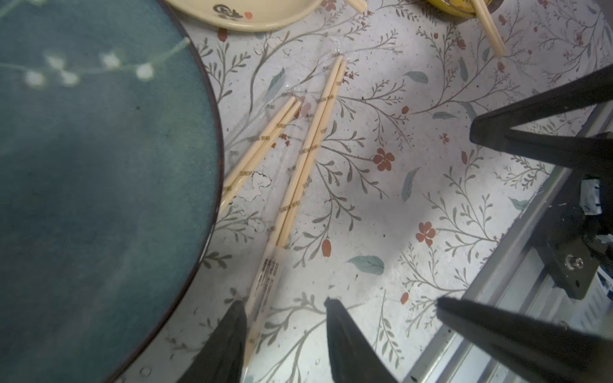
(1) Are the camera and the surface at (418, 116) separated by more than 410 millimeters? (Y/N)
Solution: N.
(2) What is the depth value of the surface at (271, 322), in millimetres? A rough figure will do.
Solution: 121 millimeters.
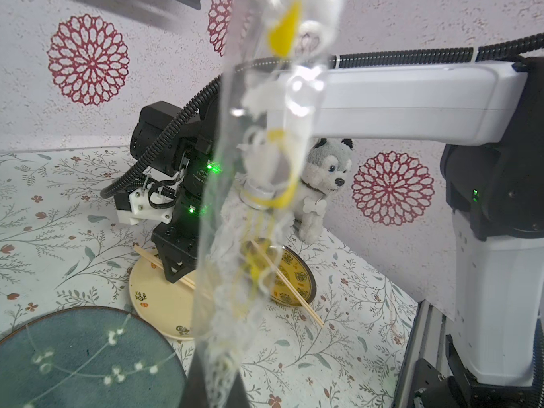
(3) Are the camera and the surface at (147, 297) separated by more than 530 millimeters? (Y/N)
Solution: N.
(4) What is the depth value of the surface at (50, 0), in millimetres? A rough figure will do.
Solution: 387 millimeters.
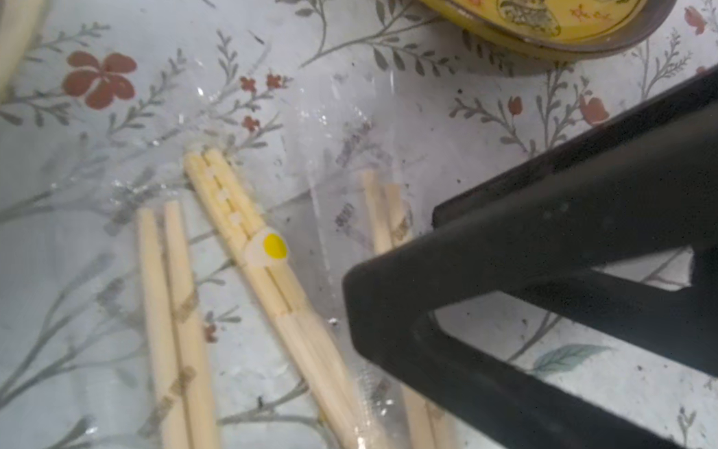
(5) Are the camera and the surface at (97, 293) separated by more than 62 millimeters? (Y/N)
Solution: Y.
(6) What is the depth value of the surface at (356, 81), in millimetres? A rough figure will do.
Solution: 129 millimeters.
